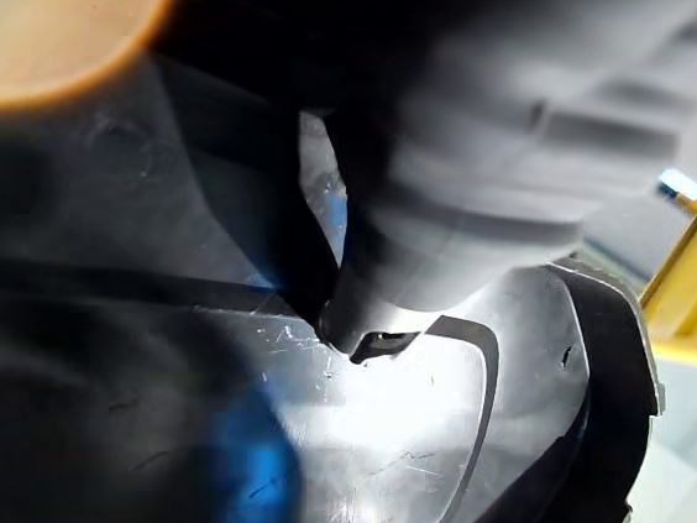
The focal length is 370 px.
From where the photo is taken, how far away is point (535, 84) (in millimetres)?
86

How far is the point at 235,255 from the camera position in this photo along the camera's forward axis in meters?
0.103

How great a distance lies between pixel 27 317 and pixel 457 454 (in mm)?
140

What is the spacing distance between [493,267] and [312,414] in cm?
7.5

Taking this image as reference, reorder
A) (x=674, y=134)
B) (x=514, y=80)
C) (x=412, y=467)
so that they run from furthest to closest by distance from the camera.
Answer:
(x=412, y=467)
(x=514, y=80)
(x=674, y=134)

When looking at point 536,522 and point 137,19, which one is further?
point 536,522

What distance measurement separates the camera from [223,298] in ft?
0.338

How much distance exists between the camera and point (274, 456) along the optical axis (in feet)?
0.367

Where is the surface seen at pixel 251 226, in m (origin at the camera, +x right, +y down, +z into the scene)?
(-0.027, -0.009, 0.104)

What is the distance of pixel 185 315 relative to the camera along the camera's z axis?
3.95 inches

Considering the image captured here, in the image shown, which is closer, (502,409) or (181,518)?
(181,518)

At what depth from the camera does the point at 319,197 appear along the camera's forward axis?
110 mm

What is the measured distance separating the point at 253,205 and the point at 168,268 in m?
0.028

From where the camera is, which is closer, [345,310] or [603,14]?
[603,14]

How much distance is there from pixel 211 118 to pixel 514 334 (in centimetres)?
12.7

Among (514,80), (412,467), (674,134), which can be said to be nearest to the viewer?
(674,134)

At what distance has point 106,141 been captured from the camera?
0.301 feet

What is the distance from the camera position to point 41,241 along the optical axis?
0.290ft

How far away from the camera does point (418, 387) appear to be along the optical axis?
0.425ft

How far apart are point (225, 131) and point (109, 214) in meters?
0.035

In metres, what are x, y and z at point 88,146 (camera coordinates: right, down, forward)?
(-0.060, -0.027, 0.090)

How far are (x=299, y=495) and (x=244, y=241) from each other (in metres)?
0.082

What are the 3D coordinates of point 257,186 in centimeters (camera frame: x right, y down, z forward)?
(-2.5, -2.0, 10.4)
